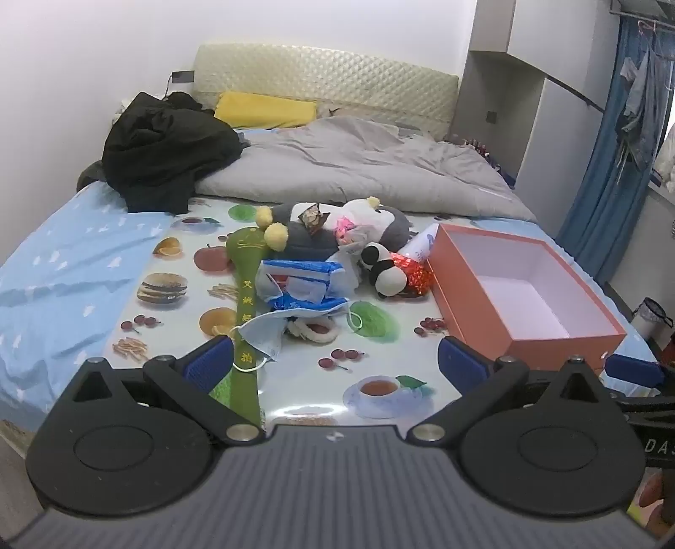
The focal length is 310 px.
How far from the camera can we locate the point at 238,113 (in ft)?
5.478

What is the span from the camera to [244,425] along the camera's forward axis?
6.2 centimetres

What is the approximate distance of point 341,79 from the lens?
1.859 metres

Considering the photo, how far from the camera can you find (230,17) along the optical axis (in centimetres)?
155.5

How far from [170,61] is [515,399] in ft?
8.136

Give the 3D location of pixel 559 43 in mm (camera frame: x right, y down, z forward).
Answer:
(1480, -1480, 1302)

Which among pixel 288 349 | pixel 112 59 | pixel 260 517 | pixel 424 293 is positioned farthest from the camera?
pixel 112 59

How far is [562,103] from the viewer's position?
158.7 cm

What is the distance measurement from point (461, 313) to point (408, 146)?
1027mm

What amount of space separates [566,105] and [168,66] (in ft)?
9.326

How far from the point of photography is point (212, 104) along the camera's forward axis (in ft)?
5.965

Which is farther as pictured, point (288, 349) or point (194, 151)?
point (194, 151)

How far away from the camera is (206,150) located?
83.3cm

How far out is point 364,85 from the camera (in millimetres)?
1888

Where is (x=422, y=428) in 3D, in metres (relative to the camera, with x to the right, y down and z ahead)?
(0.019, 0.036, 0.061)

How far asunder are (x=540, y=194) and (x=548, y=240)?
4.488ft

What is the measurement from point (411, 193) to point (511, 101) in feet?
5.879

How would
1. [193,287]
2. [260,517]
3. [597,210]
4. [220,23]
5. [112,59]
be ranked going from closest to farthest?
[260,517] → [193,287] → [112,59] → [220,23] → [597,210]

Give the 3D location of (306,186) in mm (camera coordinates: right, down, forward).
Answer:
(-82, -214, 839)

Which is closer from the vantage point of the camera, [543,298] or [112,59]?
[543,298]

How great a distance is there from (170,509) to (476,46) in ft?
8.208

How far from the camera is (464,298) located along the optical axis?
49.8 cm
